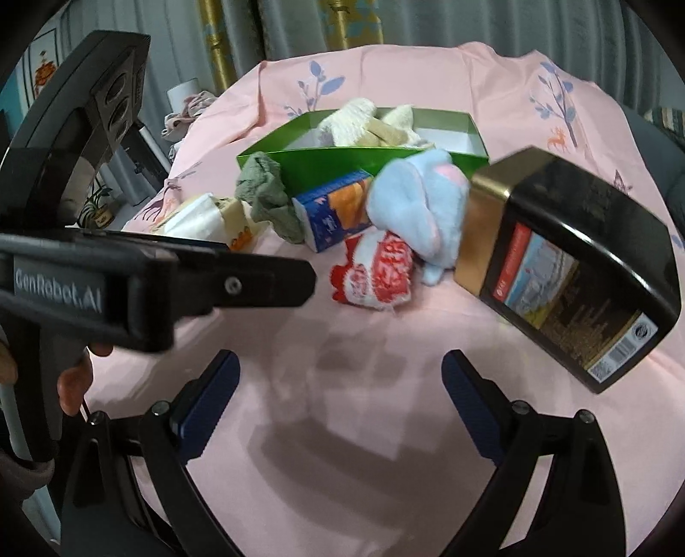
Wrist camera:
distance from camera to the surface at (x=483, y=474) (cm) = 9.8
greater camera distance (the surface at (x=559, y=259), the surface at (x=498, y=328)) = surface at (x=498, y=328)
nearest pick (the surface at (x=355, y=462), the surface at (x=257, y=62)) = surface at (x=355, y=462)
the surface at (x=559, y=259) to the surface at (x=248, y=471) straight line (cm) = 20.6
